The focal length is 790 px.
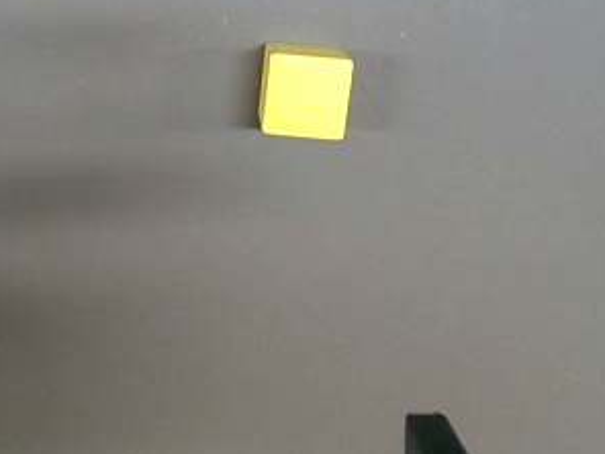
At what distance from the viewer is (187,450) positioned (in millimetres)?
602

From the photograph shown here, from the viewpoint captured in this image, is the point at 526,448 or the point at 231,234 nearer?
the point at 231,234

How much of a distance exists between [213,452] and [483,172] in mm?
284

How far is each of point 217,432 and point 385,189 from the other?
220 millimetres

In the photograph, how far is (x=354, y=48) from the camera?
50.9cm

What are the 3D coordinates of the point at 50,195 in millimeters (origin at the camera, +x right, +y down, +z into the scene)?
(-171, -21, 523)

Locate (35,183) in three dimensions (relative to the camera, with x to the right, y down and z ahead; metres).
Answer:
(-0.180, -0.029, 0.519)

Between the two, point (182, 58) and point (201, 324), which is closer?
point (182, 58)

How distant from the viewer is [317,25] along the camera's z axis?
501mm

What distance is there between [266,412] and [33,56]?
0.996 ft

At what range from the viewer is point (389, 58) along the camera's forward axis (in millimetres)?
514

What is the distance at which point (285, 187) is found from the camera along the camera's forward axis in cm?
53.7

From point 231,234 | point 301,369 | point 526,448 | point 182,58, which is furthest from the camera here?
point 526,448

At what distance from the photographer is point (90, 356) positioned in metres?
0.568

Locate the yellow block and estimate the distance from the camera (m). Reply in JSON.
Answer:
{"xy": [305, 93], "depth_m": 0.477}

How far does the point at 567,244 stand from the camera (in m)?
0.572

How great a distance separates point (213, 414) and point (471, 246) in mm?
222

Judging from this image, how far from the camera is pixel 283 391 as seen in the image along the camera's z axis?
1.942 ft
